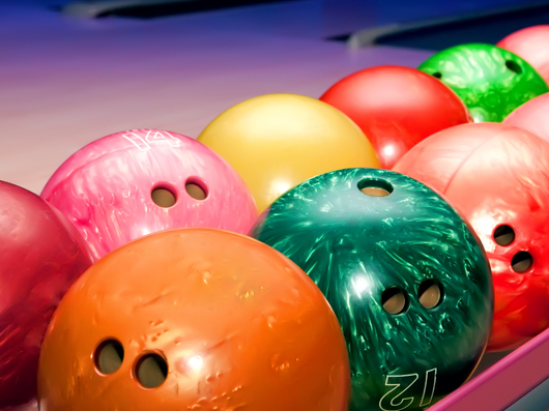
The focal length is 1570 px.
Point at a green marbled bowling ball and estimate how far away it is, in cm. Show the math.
Location: (388, 285)
Edge pixels: (333, 171), (444, 394)
Apparent size = sqrt((444 - 333)^2 + (394 - 171)^2) = 249 px
Physical size: about 21.4 cm
Distance = focal length * physical size / apparent size = 1570 * 21.4 / 249 = 134.9 cm
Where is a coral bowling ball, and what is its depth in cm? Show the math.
Location: (195, 370)
Edge pixels: (39, 365), (348, 376)
Apparent size = sqrt((348 - 39)^2 + (376 - 365)^2) = 309 px
Physical size: about 23.1 cm
Distance = focal length * physical size / apparent size = 1570 * 23.1 / 309 = 117.4 cm
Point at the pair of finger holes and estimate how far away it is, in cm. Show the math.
Location: (143, 367)
Edge pixels: (96, 352), (168, 376)
Apparent size = sqrt((168 - 96)^2 + (376 - 352)^2) = 76 px
Physical size: about 5.6 cm
Distance = focal length * physical size / apparent size = 1570 * 5.6 / 76 = 115.7 cm
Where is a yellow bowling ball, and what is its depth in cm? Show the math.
Location: (287, 142)
Edge pixels: (198, 140), (372, 146)
Apparent size = sqrt((372 - 198)^2 + (146 - 140)^2) = 174 px
Physical size: about 18.1 cm
Distance = focal length * physical size / apparent size = 1570 * 18.1 / 174 = 163.3 cm
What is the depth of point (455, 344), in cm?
134.5
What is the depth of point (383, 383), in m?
1.319
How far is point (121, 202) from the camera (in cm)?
147.0
